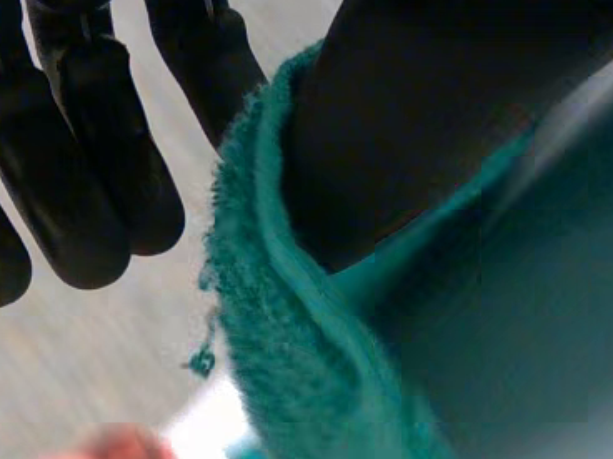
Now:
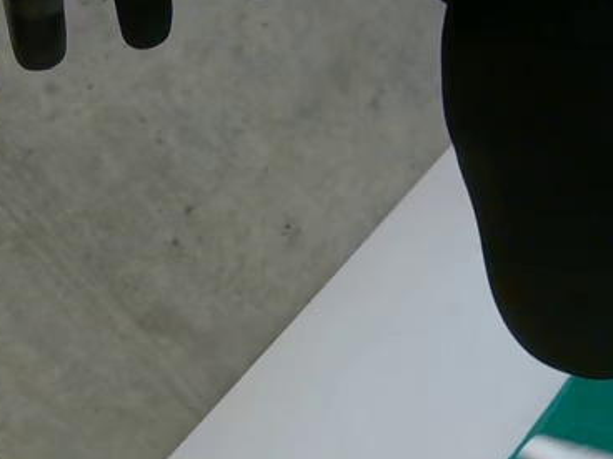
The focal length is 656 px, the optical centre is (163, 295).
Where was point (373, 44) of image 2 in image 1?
out of view
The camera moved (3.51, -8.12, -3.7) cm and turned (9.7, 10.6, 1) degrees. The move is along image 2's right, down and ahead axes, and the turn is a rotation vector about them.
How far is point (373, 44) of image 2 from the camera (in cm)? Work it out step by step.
In image 1: out of view, so can't triangulate
Depth by eye ≈ 79.3 cm
